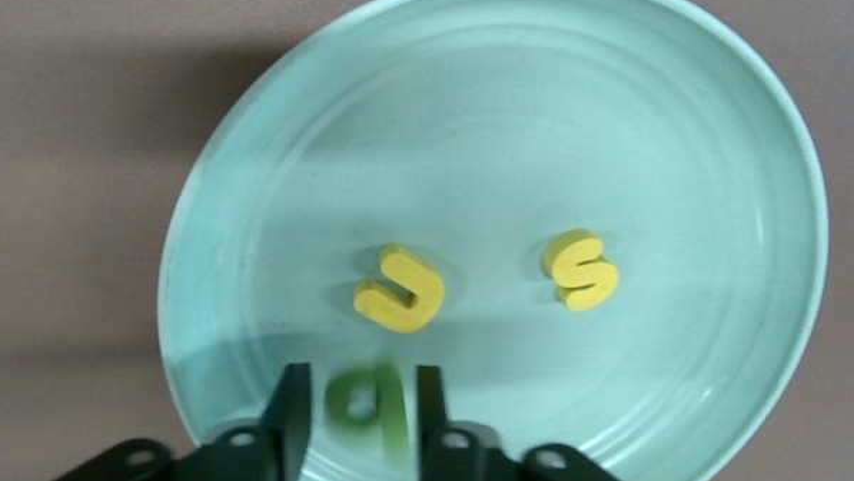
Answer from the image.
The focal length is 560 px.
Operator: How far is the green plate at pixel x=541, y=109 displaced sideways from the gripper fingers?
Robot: My estimate is 53 mm right.
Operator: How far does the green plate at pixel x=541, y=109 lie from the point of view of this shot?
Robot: About 166 mm.
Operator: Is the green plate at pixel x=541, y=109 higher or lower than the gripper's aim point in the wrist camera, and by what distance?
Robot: Move 86 mm up.
